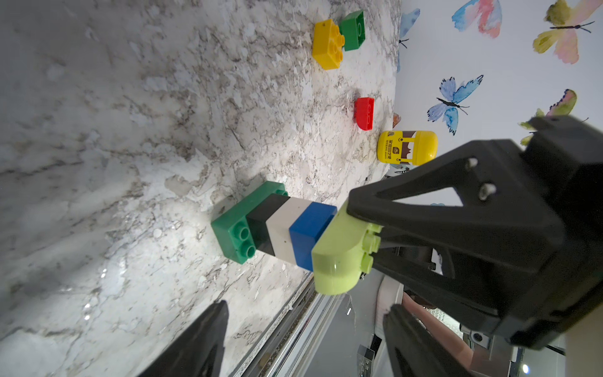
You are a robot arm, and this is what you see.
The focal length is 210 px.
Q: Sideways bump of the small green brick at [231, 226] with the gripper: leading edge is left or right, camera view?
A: Left
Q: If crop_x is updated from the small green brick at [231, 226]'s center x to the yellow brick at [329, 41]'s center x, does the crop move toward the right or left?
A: Right
